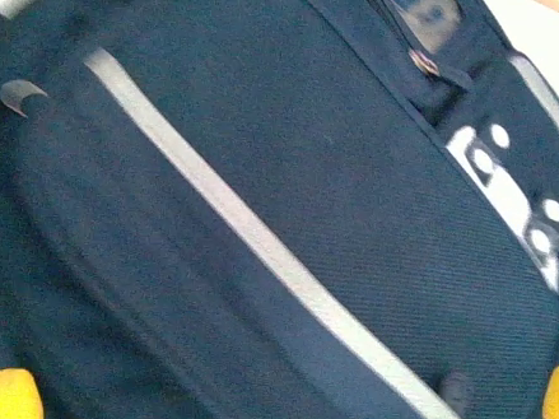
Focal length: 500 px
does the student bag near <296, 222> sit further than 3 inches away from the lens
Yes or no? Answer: yes
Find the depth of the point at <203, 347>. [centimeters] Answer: The distance from the camera to the point at <203, 347> is 16.7 centimeters.
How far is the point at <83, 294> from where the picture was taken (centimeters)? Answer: Relative to the camera, the point at <83, 294> sits at a depth of 17.0 centimeters.
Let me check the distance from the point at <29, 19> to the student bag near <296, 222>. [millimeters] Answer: The actual distance between the point at <29, 19> and the student bag near <296, 222> is close to 138 millimeters.
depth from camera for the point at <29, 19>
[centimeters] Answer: Seen from the camera, the point at <29, 19> lies at a depth of 20.6 centimeters.
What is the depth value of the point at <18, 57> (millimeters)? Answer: From the viewpoint of this photo, the point at <18, 57> is 195 millimeters away.
